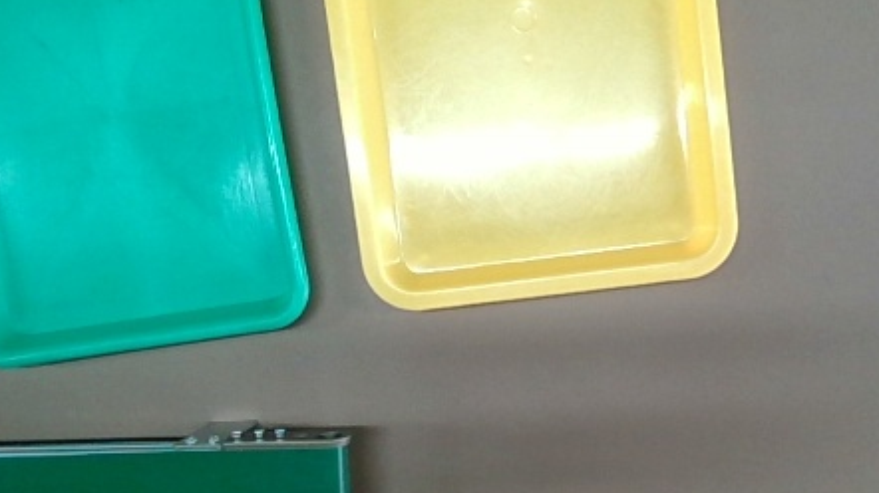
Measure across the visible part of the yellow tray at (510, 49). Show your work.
Physical size ≈ 26.3 cm
Edge pixels: (336, 69), (717, 27)
Size in the image = √((717 - 336)² + (69 - 27)²) = 383 px
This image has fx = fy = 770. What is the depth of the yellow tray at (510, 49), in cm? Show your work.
Depth = focal length · physical size / size in the image = 770 · 26.3 / 383 = 52.9 cm
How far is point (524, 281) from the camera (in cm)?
54.2
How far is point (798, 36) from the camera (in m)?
0.549
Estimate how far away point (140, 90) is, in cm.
54.9
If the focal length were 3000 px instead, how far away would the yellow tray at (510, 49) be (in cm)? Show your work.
Depth = focal length · physical size / size in the image = 3000 · 26.3 / 383 = 206.0 cm
